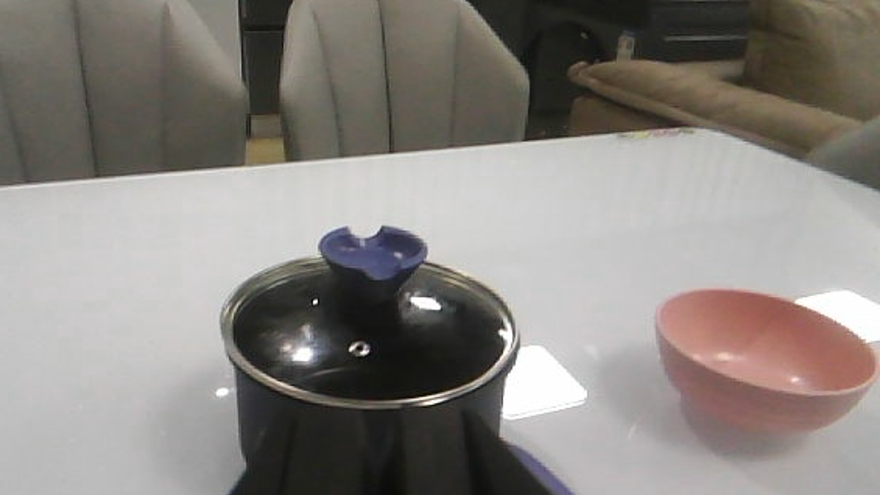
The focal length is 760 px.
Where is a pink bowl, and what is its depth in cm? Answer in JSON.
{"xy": [753, 358], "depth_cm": 54.8}
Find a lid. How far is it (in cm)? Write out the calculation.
Pixel: (362, 327)
Opposite edges: (221, 318), (511, 318)
Span in the image = 511 − 221 = 290 px
Actual span ≈ 16.8 cm
Depth = focal length × actual span / span in the image = 760 × 16.8 / 290 = 44.0 cm
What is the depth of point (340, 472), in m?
0.093
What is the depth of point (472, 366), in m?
0.406
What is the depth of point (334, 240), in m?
0.427
